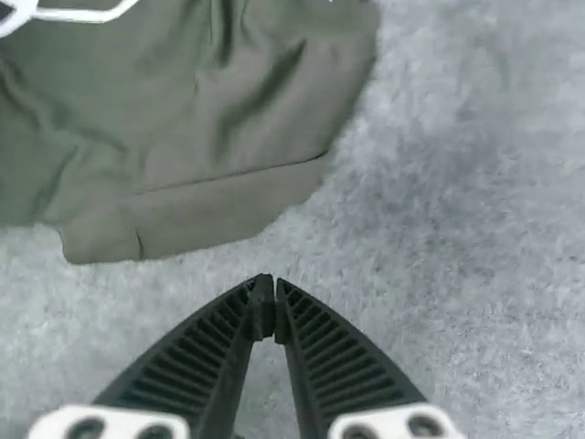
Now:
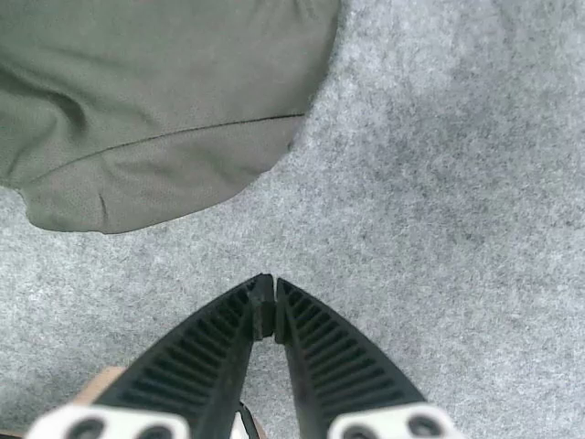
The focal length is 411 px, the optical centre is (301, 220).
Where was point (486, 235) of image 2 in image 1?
[496, 269]
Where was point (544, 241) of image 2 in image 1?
[552, 275]
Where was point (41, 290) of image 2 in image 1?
[46, 323]
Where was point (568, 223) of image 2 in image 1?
[573, 257]
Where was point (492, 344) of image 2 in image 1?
[506, 381]
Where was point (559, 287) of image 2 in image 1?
[569, 322]
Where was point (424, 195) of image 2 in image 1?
[435, 228]
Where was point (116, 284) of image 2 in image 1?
[125, 316]
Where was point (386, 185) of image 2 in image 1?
[398, 217]
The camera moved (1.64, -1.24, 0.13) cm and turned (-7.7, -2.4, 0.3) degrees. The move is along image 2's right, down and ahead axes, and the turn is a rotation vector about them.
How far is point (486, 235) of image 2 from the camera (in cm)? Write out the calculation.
Same point in image 1: (496, 269)
Lens distortion: small
Corrected for the turn = (496, 269) rotated by (7.7, 2.4, -0.3) degrees = (516, 213)
Disparity in x = 516 - 486 = 30 px
Pixels from centre = 516 - 301 = 215 px
Depth = (focal length * move right - pixels from centre * move ahead) / disparity = (411 * 1.64 - 215 * 0.13) / 30 = (674.04 - 27.95) / 30 = 646.09 / 30 = 21.5 cm
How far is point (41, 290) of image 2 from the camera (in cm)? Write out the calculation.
Same point in image 1: (46, 323)
Lens distortion: small
Corrected for the turn = (46, 323) rotated by (7.7, 2.4, -0.3) degrees = (75, 265)
Disparity in x = 75 - 41 = 34 px
Pixels from centre = 75 - 301 = -226 px
Depth = (focal length * move right - pixels from centre * move ahead) / disparity = (411 * 1.64 - (-226) * 0.13) / 34 = (674.04 - (-29.38)) / 34 = 703.42 / 34 = 20.7 cm
